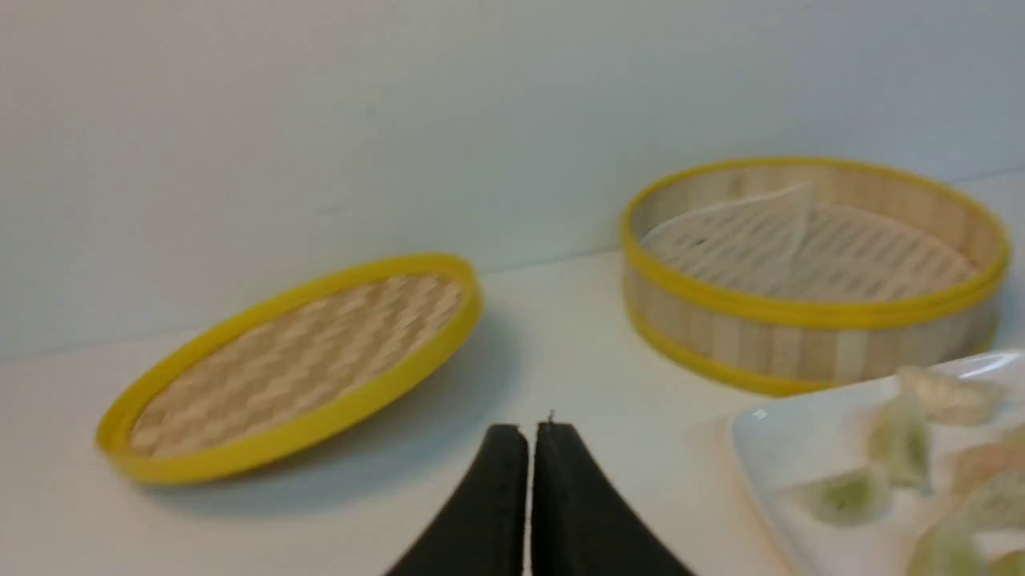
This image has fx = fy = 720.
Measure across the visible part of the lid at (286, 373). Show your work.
True size ~ 22.3 cm
Endpoints: (112, 461), (474, 280)
Size in the image = sqrt((474 - 112)**2 + (461 - 280)**2) = 405 px
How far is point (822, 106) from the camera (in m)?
0.65
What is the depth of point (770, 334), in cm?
44.1
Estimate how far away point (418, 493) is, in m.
0.41
